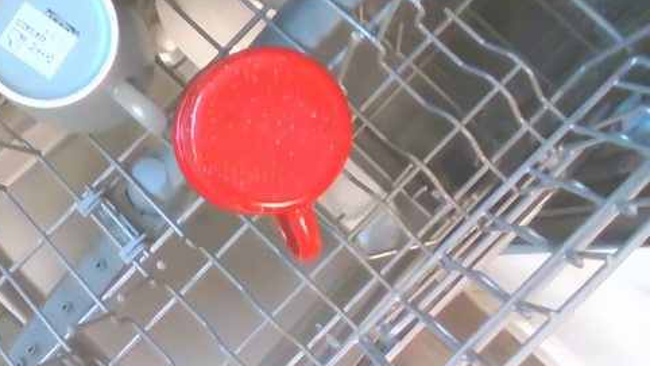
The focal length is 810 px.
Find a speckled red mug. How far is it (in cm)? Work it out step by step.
Position in the image: (262, 123)
Edge pixels: (176, 118), (341, 168)
Apparent size = √((341 - 176)² + (168 - 118)²) = 172 px
Real size ≈ 8.2 cm
Distance = focal length × real size / apparent size = 810 × 8.2 / 172 = 38.6 cm
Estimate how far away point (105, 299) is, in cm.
48.0
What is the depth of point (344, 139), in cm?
38.1
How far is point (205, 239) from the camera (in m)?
0.524
